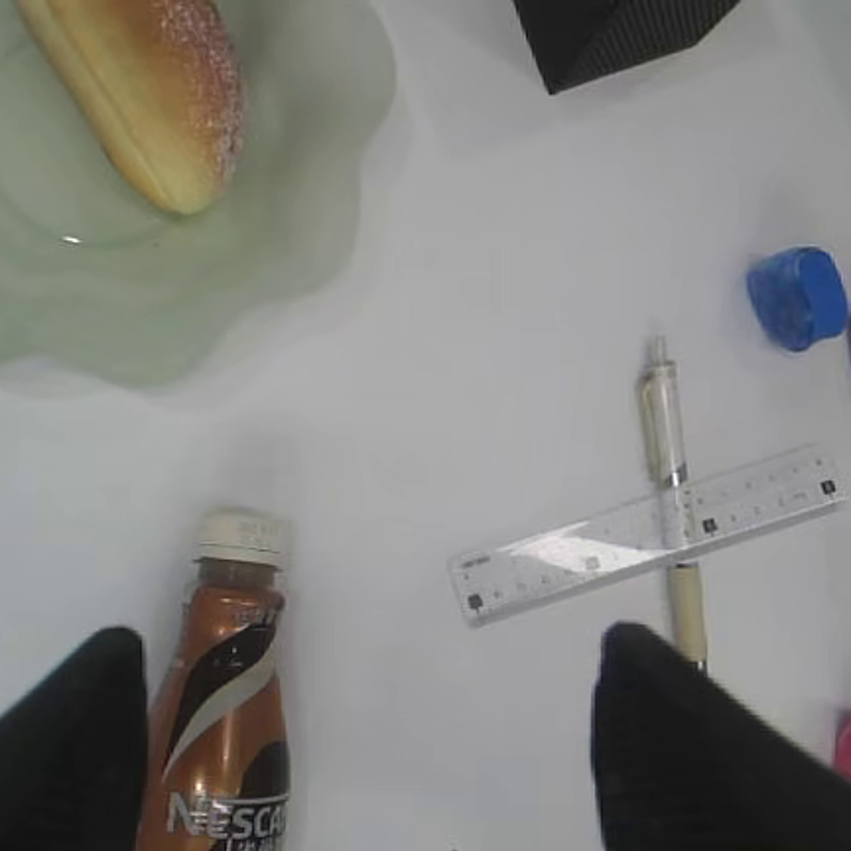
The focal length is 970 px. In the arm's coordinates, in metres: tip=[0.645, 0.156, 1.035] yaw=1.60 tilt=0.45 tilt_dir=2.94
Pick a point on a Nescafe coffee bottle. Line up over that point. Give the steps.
Nescafe coffee bottle: at (217, 757)
Where the gripper would land: (288, 563)
Gap right in the picture ~ -0.025 m
Gap up in the picture ~ -0.061 m
Picture right, in the arm's axes = (cos(yaw), sin(yaw)) = (cos(1.60), sin(1.60)) = (-0.029, 1.000)
Picture up, in the arm's axes = (-sin(yaw), cos(yaw)) = (-1.000, -0.029)
Move = gap right * picture right + gap up * picture up = -0.025 * (-0.029, 1.000) + (-0.061) * (-1.000, -0.029) = (0.062, -0.023) m
Target = tip + move = (0.645, 0.156) + (0.062, -0.023) = (0.707, 0.133) m
Distance to move = sqrt(0.062**2 + (-0.023)**2) = 0.066 m
Lined up already (within 0.02 m)? 0.066 >= 0.02, so no
